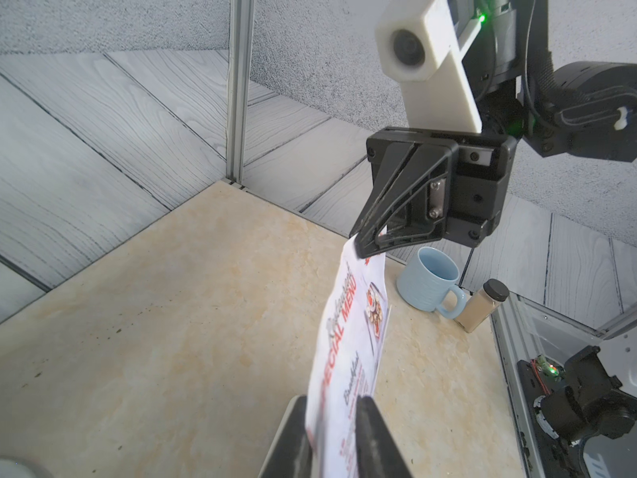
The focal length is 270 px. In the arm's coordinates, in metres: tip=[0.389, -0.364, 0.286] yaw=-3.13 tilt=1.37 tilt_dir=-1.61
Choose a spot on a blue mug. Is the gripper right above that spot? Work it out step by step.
Blue mug: at (430, 274)
Going straight down, the gripper lands at: (326, 404)
Error right in the image ~ 0.246 m
Error up in the image ~ 0.315 m
Image right, in the arm's axes = (cos(yaw), sin(yaw)) = (cos(-3.13), sin(-3.13)) = (-1.000, -0.012)
Image up, in the arm's axes = (-sin(yaw), cos(yaw)) = (0.012, -1.000)
Move = error right * image right + error up * image up = 0.246 * (-1.000, -0.012) + 0.315 * (0.012, -1.000) = (-0.242, -0.318) m
Target = tip + move = (0.389, -0.364) + (-0.242, -0.318) = (0.147, -0.682) m
Length of the move = sqrt((-0.242)**2 + (-0.318)**2) = 0.400 m
Lined up (within 0.02 m)? 0.400 >= 0.02, so no
